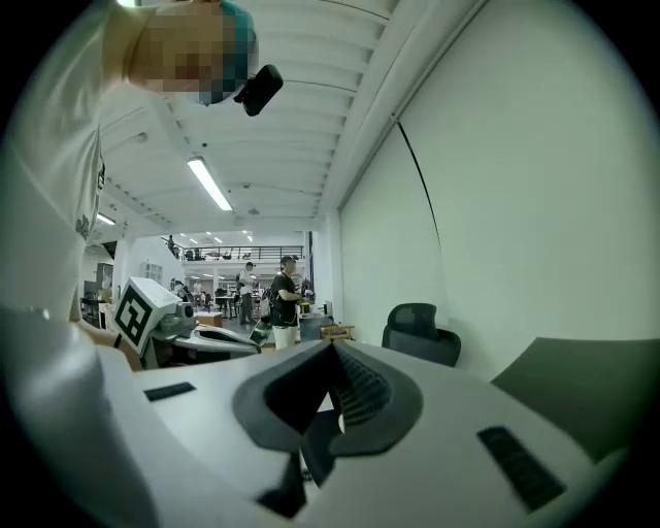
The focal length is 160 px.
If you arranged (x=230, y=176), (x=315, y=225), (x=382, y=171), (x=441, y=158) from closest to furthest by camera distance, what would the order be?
(x=441, y=158) → (x=382, y=171) → (x=230, y=176) → (x=315, y=225)

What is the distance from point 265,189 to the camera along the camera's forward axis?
7.989 ft

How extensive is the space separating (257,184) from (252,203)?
672 mm

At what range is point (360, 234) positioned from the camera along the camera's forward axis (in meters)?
1.893

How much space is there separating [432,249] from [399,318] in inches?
18.62

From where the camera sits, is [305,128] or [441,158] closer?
[441,158]

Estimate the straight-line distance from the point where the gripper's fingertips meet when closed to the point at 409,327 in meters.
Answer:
0.890

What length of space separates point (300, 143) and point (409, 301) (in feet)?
6.908

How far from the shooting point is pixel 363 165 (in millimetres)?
1642

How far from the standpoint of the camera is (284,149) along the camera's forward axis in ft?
5.487

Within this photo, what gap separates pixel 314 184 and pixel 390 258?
6.350ft

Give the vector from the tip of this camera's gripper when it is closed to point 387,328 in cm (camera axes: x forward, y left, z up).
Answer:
(89.1, -37.9, -37.0)

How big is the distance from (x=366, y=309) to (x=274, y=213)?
289.0 cm

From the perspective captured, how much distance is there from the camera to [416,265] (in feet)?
3.324

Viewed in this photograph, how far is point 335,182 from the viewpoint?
206.6cm

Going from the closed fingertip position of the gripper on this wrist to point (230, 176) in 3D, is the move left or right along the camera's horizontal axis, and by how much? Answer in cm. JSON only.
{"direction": "left", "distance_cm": 157.8}

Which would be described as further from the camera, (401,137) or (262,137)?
(262,137)

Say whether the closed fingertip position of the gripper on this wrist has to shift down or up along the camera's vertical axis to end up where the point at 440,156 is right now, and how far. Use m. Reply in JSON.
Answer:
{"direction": "up", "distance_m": 0.711}

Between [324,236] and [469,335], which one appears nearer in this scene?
[469,335]

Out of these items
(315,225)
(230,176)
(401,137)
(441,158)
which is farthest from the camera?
(315,225)

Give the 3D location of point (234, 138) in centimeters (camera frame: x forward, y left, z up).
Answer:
(136.1, 116.2, 151.8)

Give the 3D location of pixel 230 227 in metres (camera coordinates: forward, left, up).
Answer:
(3.232, 2.401, 0.925)

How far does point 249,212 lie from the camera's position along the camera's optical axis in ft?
8.094

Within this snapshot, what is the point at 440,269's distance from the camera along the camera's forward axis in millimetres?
810

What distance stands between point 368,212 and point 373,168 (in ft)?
1.598

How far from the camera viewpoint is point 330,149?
175.4cm

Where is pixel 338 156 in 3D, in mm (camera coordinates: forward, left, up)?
(1736, -75, 1399)
